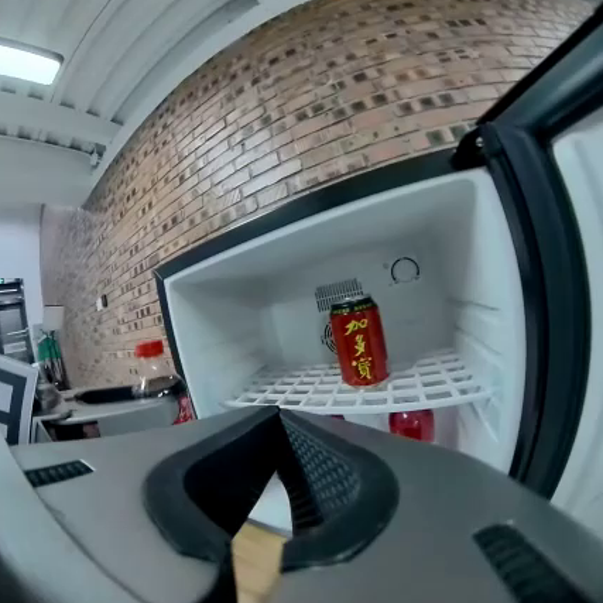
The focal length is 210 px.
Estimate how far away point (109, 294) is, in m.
1.277
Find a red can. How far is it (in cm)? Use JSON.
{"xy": [356, 343], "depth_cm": 24.6}
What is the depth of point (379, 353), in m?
0.246
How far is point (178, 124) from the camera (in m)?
0.808
